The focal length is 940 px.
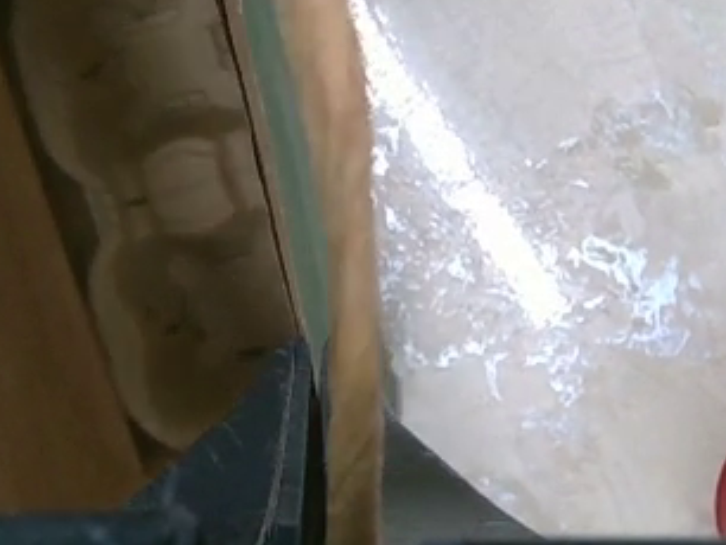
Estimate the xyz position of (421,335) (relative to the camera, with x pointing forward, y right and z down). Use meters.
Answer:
(0.425, 0.026, 0.028)

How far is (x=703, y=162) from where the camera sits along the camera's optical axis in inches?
16.42

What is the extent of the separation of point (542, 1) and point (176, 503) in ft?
1.19

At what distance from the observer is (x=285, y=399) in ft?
0.37

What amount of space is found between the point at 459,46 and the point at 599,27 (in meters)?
0.06

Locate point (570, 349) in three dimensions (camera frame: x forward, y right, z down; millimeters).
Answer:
(428, 94, 35)

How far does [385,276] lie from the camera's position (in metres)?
0.42

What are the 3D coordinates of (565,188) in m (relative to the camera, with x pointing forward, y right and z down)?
(0.417, 0.090, -0.038)

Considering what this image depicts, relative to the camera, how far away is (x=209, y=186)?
1.242 ft

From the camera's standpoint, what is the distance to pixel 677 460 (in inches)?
17.23

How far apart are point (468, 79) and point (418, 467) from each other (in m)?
0.33

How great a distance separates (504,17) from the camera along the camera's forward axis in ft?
1.33

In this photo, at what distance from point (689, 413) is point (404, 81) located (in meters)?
0.20

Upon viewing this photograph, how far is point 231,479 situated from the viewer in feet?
0.29

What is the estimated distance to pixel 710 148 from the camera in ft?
1.37

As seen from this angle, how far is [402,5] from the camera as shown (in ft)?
1.32

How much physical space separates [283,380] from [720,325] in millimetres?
351
